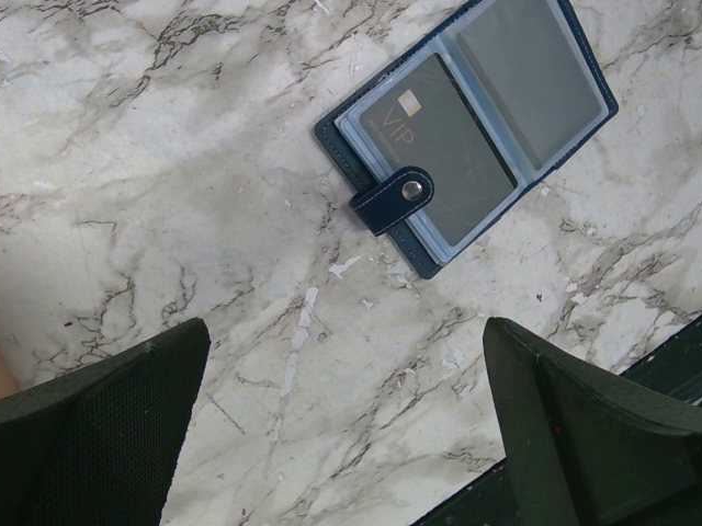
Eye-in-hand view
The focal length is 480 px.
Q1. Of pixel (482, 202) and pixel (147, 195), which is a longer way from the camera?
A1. Probably pixel (482, 202).

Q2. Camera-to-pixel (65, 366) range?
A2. Around 8.9 in.

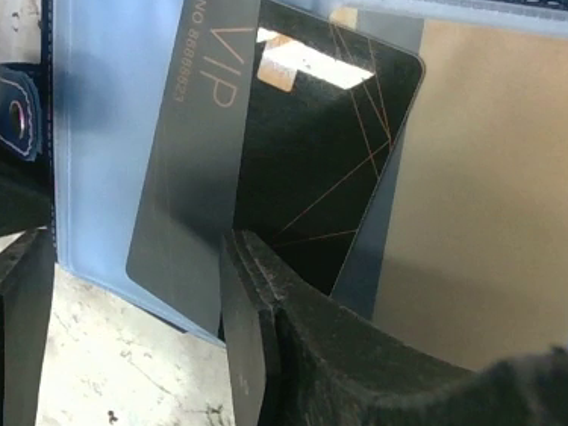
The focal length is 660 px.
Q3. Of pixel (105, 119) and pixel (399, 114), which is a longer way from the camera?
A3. Probably pixel (105, 119).

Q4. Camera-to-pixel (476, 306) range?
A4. Around 5.4 in.

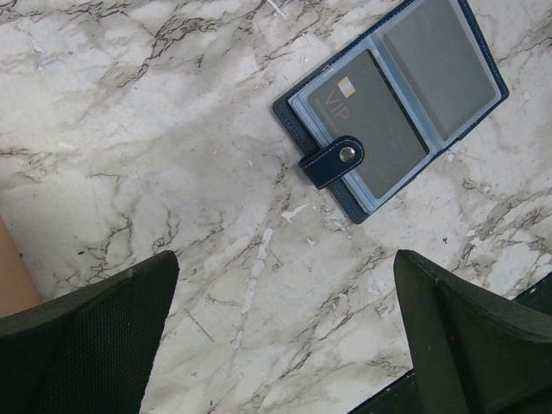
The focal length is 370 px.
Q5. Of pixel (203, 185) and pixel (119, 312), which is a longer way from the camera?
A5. Probably pixel (203, 185).

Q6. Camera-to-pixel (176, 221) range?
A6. Around 9.5 in.

